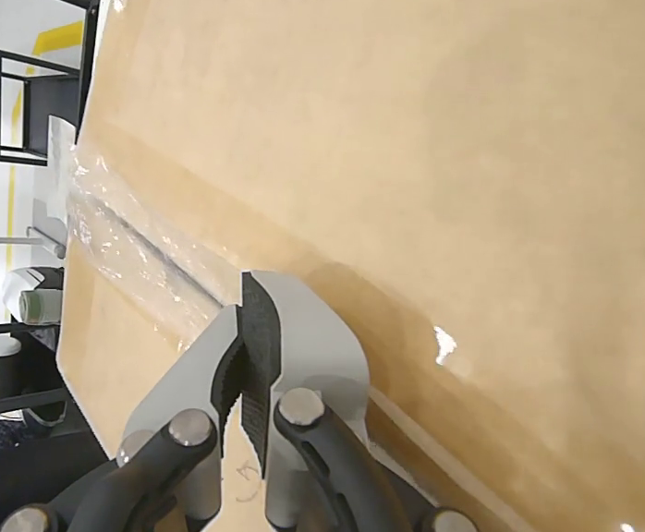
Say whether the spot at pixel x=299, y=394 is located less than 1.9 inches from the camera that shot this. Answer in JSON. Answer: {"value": false}
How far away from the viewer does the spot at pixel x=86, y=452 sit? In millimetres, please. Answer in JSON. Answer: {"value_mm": 805}
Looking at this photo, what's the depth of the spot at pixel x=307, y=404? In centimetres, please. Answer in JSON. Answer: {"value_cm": 7.7}
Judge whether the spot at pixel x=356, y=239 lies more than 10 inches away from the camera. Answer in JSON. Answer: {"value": false}
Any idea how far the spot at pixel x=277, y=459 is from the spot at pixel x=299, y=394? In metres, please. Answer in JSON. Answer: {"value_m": 0.012}
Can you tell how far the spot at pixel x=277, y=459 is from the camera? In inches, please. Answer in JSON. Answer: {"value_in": 3.1}
